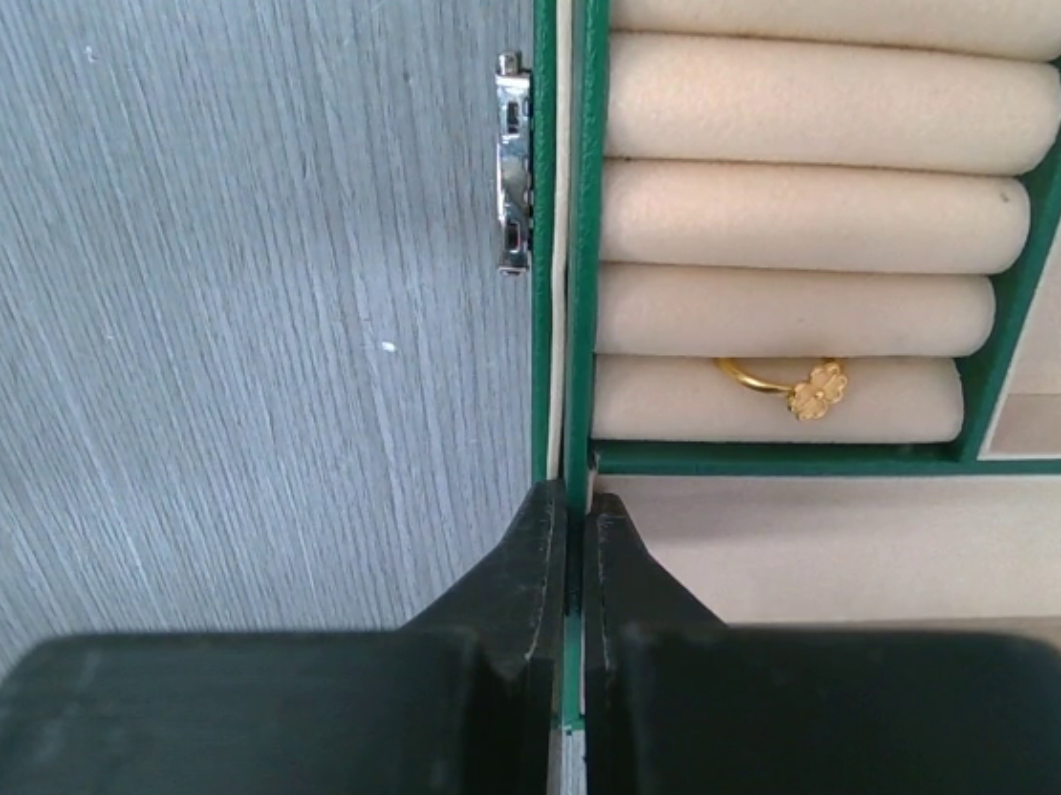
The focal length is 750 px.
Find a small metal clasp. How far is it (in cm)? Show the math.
Location: (513, 83)
Edge pixels: (513, 52), (513, 274)
Apparent size = 274 - 52 = 222 px
Physical size: about 3.7 cm
Depth = focal length * physical size / apparent size = 750 * 3.7 / 222 = 12.5 cm
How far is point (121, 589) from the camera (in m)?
0.242
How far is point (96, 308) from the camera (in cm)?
19.2
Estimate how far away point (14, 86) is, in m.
0.164
